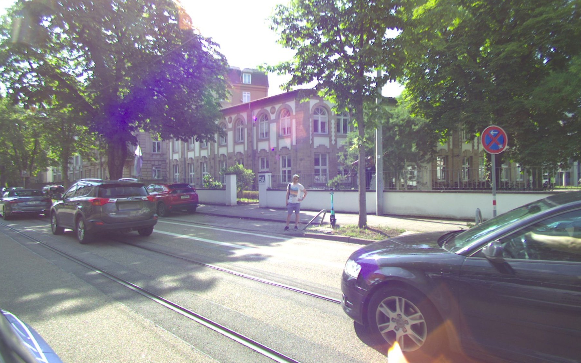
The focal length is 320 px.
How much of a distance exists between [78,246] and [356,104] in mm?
8136

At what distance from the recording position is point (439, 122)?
730 inches

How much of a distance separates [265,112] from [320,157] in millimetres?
5971

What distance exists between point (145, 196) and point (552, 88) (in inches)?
668

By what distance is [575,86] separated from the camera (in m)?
13.2

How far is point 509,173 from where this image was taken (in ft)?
104

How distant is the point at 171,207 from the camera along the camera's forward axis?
15.4m

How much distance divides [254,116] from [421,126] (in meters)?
14.1

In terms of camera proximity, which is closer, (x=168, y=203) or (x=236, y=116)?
(x=168, y=203)

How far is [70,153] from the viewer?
2916cm

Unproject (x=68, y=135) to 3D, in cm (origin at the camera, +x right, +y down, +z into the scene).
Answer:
(-1949, -391, 2819)

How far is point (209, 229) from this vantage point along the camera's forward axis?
11135 millimetres

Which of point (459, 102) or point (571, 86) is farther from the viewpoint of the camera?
point (459, 102)

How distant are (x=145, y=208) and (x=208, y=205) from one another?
1265 centimetres

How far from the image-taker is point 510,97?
1675cm

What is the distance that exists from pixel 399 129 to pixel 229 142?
16.2 m

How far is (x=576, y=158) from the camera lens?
50.1ft

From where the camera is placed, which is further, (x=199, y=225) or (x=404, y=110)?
(x=404, y=110)

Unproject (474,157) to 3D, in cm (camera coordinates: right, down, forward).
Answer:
(1688, -214, 2971)

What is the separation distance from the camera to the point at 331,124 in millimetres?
24581

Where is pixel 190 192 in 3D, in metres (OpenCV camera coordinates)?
(-4.93, 0.52, 15.95)

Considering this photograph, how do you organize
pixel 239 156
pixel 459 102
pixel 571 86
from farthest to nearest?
pixel 239 156 > pixel 459 102 > pixel 571 86

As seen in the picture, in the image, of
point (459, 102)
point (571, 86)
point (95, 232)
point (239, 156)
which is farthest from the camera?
point (239, 156)
